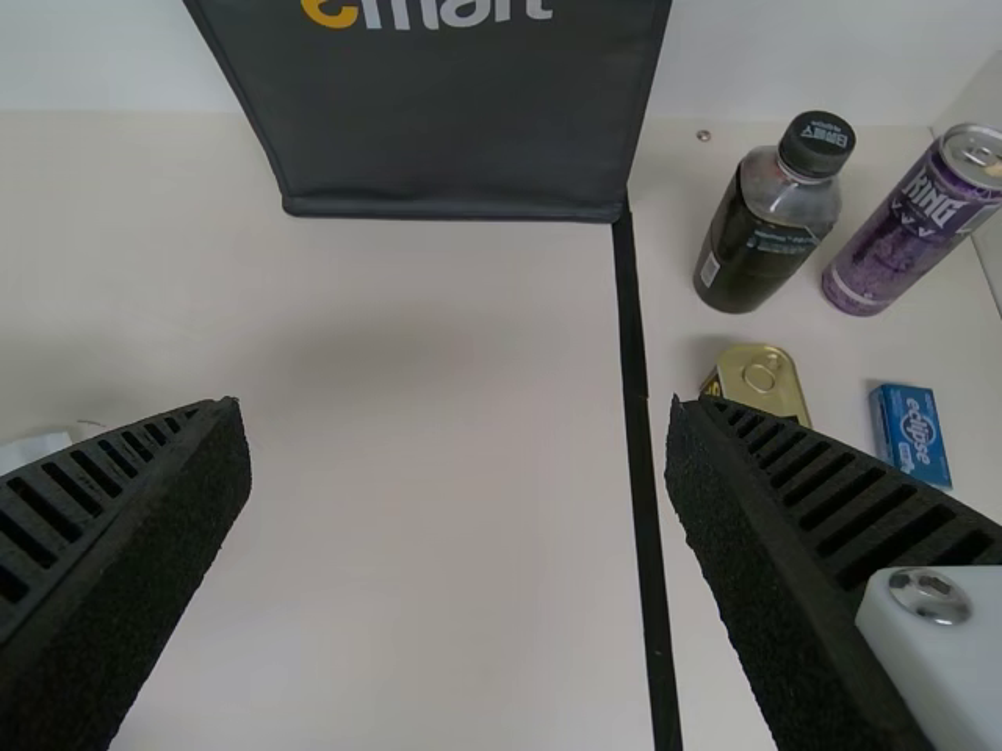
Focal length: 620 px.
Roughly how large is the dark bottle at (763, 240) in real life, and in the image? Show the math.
True span ≈ 16.2 cm
Edges: (728, 312), (827, 113)
Span in the image = √((827 - 728)² + (312 - 113)²) = 222 px
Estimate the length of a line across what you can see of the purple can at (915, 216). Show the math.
True span ≈ 5.6 cm
Edges: (891, 192), (949, 251)
Span in the image = √((949 - 891)² + (251 - 192)²) = 83 px
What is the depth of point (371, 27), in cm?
37.8
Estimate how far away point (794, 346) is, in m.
0.49
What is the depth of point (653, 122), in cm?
59.4
